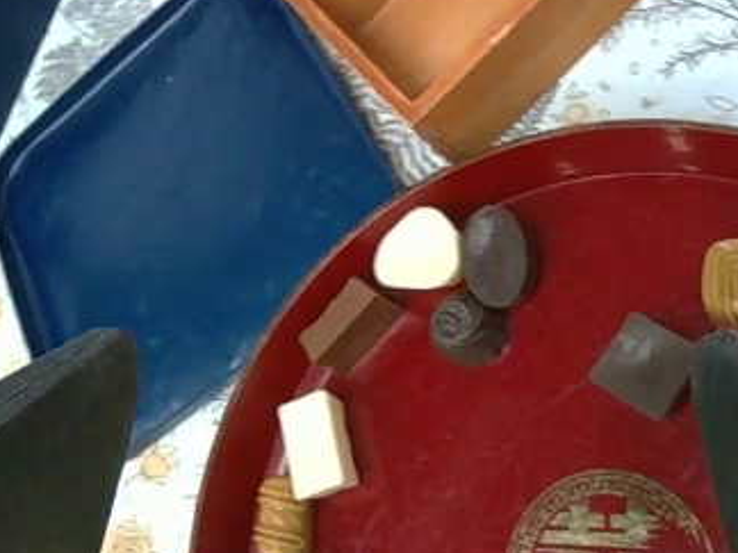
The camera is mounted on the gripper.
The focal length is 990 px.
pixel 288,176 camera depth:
42.9 centimeters
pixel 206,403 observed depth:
41.9 centimeters
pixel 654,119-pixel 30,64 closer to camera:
pixel 654,119
